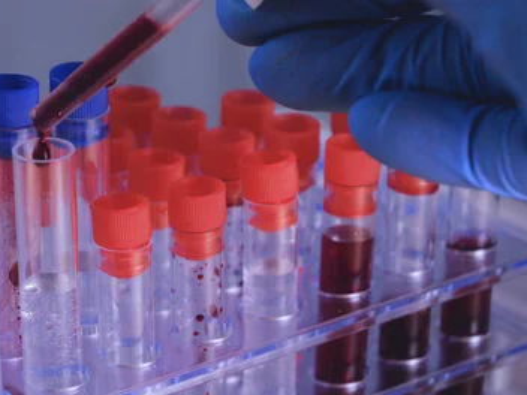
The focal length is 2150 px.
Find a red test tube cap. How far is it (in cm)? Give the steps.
Location: (295, 138)
Endpoints: (273, 117), (316, 162)
Size in pixels = √((316 − 273)² + (162 − 117)²) = 62 px
Physical size ≈ 1.7 cm
Distance = focal length × physical size / size in pixels = 2150 × 1.7 / 62 = 59.0 cm
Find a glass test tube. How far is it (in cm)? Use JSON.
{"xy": [0, 169], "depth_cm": 51.8}
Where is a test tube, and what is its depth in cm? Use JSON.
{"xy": [345, 294], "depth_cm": 55.7}
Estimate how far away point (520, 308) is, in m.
0.61
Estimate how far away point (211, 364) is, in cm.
52.1
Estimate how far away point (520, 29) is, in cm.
47.1
